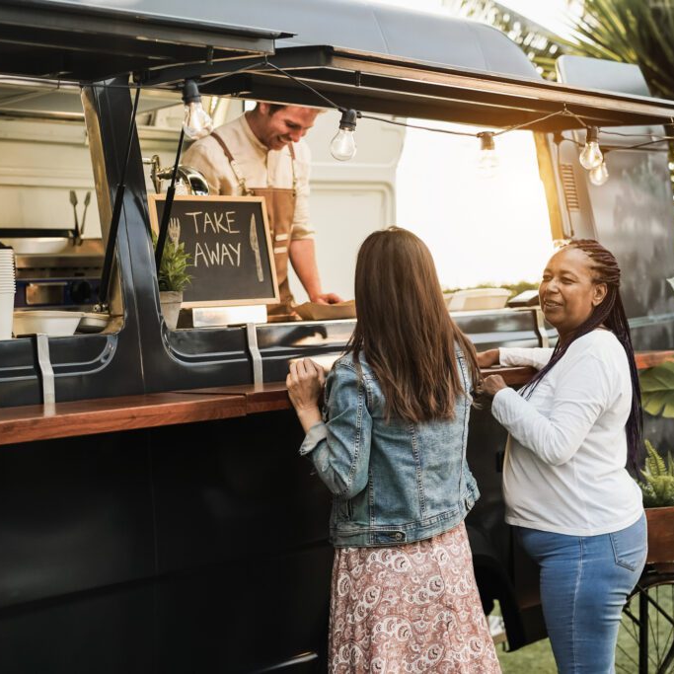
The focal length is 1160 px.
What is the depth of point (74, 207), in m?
5.600
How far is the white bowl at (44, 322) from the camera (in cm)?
359.3
